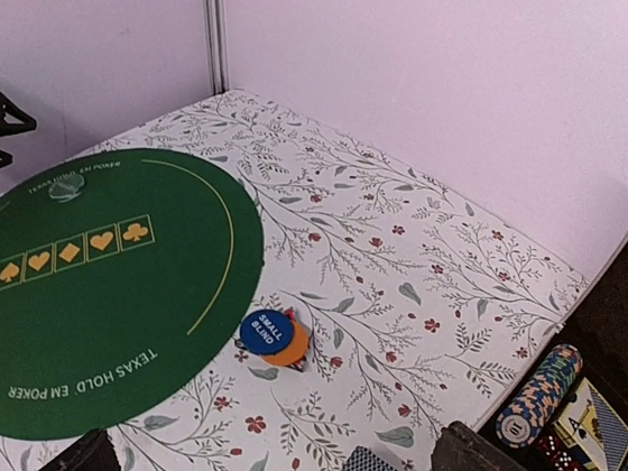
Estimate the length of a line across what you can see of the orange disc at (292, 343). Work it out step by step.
Real size ≈ 4.3 cm
Endpoints: (274, 365), (305, 330)
Size in the image = √((305 − 274)² + (365 − 330)²) = 47 px
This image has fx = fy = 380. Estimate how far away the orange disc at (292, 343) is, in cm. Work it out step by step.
Distance = focal length × real size ÷ size in the image = 380 × 4.3 ÷ 47 = 34.8 cm
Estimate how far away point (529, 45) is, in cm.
32.3
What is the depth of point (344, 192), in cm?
51.3
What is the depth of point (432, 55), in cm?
43.0
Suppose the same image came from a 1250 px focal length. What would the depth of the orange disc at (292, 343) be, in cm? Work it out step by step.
Distance = focal length × real size ÷ size in the image = 1250 × 4.3 ÷ 47 = 114.4 cm
